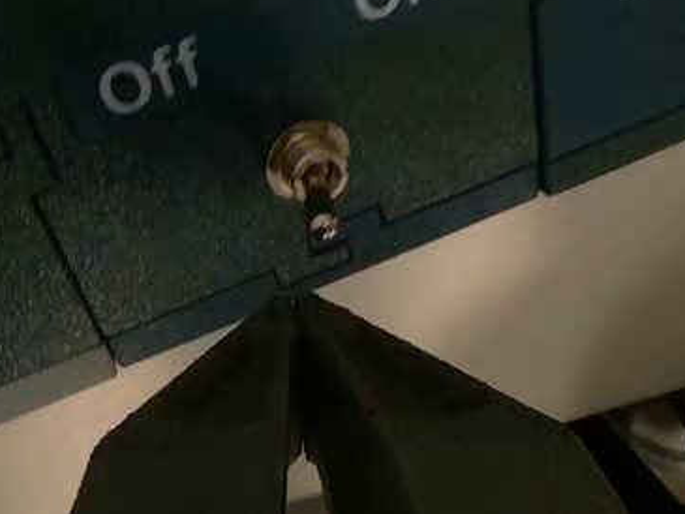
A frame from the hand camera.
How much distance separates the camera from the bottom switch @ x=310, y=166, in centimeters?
15.0 cm

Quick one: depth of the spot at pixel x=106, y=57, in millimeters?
128 mm

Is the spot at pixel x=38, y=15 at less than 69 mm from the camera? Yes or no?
no

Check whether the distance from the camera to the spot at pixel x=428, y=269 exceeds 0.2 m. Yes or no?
yes

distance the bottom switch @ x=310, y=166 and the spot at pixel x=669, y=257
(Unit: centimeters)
24.9 cm

